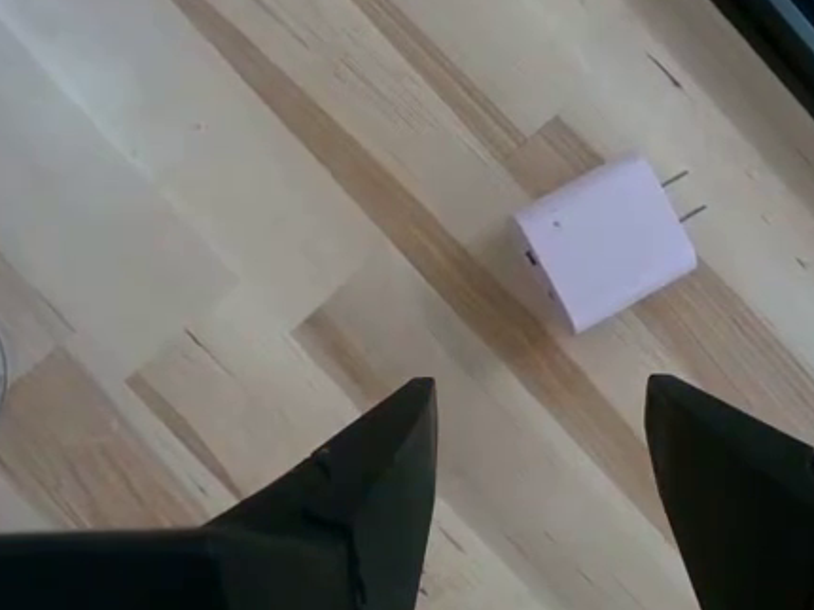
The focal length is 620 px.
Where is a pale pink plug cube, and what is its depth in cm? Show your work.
Position in the image: (610, 252)
Opposite edges: (541, 276), (671, 205)
Span in pixels = sqrt((671 - 541)**2 + (276 - 205)**2) = 148 px
Real span ~ 4.5 cm
Distance from the camera = focal length * real span / span in pixels = 620 * 4.5 / 148 = 18.9 cm
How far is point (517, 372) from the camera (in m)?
0.207
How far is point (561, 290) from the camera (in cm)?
18.0
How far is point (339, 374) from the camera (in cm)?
19.8
